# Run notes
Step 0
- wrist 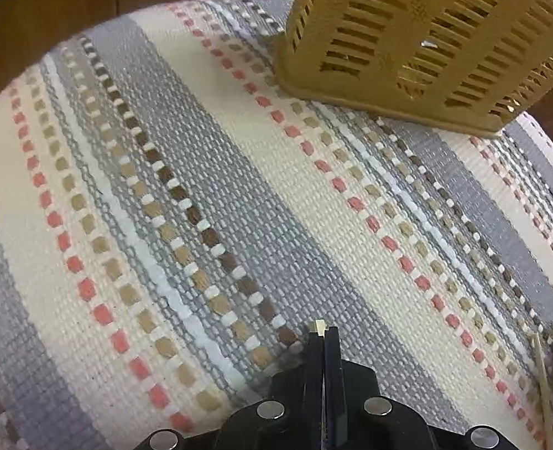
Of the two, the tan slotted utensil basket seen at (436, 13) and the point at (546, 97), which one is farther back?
The point at (546, 97)

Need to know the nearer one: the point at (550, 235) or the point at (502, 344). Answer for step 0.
The point at (502, 344)

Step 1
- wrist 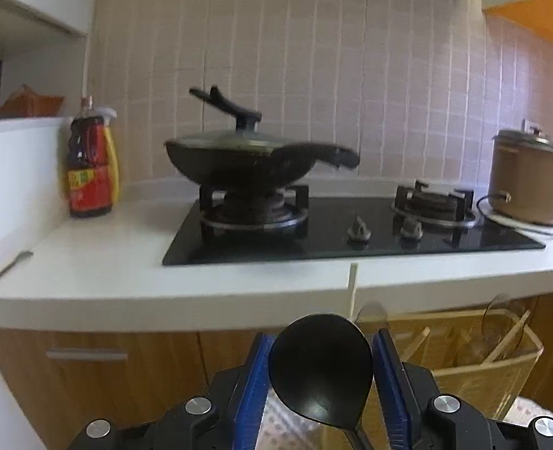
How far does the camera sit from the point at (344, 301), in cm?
Approx. 41.2 cm

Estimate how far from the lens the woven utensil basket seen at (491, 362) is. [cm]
Approx. 20.9 cm

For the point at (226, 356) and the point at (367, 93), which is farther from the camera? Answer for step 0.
The point at (367, 93)

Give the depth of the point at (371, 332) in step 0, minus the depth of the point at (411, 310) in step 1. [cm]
-28.9 cm

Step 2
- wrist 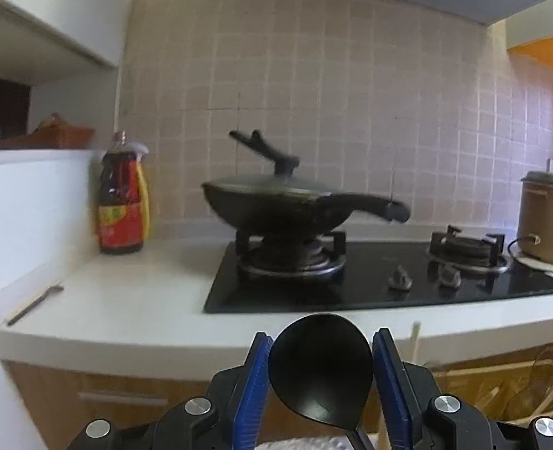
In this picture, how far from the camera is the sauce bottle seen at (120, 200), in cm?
Approx. 74.3 cm

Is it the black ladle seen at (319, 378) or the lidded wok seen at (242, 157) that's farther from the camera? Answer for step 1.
The lidded wok

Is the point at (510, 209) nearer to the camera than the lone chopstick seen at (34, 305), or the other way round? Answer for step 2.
The lone chopstick seen at (34, 305)

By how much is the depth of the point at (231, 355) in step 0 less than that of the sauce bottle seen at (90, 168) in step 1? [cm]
59.3 cm

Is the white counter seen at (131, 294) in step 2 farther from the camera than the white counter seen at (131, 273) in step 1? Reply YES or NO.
YES

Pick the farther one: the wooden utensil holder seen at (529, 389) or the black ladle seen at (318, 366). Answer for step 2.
The wooden utensil holder

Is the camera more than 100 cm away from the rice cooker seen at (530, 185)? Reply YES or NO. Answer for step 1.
NO

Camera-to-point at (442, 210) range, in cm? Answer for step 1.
Approx. 69.3 cm

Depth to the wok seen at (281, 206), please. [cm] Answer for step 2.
Approx. 54.8 cm

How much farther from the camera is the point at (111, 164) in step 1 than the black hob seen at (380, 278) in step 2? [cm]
24.8 cm

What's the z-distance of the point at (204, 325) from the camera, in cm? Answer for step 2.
Approx. 42.9 cm

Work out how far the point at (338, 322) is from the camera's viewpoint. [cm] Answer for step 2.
Approx. 11.5 cm

